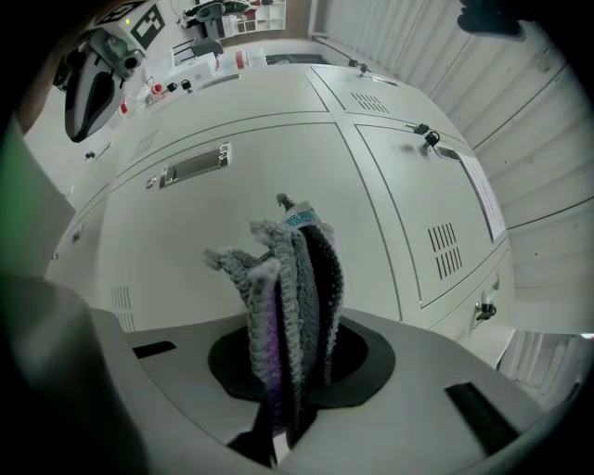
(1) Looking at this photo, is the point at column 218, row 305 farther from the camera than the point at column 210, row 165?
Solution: No.
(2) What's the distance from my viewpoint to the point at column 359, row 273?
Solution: 12.4 cm.
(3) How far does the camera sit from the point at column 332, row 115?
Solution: 17.2 cm.
